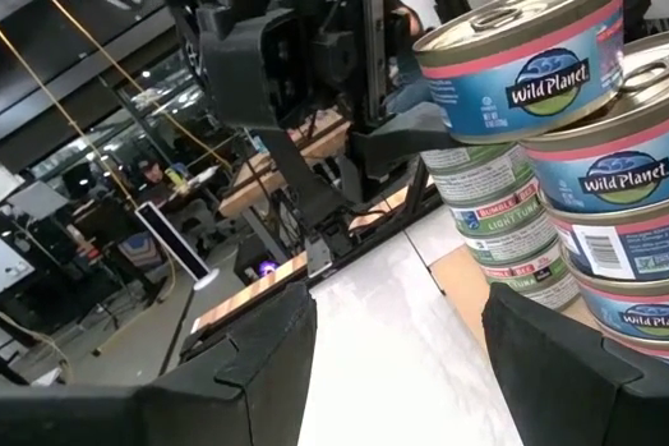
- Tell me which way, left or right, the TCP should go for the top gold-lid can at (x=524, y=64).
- right
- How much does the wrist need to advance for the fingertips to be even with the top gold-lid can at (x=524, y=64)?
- 7.3 cm
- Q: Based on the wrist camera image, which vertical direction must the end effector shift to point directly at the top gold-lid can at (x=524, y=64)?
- up
